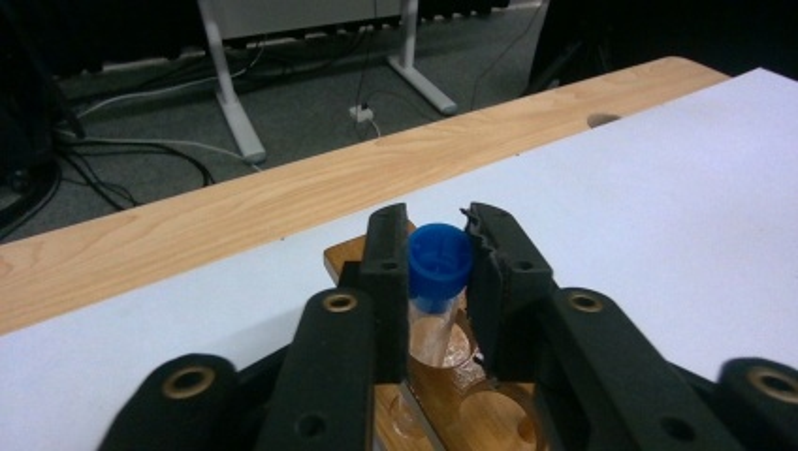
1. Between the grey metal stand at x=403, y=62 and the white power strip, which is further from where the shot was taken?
The grey metal stand is the farther one.
